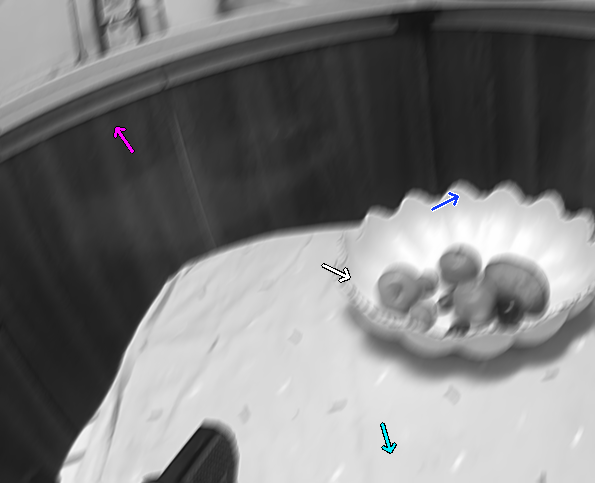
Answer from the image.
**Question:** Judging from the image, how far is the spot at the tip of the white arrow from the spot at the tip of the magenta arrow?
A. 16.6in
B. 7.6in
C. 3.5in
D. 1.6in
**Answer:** A.

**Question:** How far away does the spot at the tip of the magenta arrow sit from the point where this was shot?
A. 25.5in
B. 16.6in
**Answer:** A.

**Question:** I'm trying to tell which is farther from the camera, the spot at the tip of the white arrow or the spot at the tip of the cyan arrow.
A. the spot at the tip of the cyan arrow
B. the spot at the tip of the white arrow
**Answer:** B.

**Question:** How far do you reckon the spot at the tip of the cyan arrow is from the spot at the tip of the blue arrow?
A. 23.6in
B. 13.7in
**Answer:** B.

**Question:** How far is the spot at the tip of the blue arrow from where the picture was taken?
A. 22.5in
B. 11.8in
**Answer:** A.

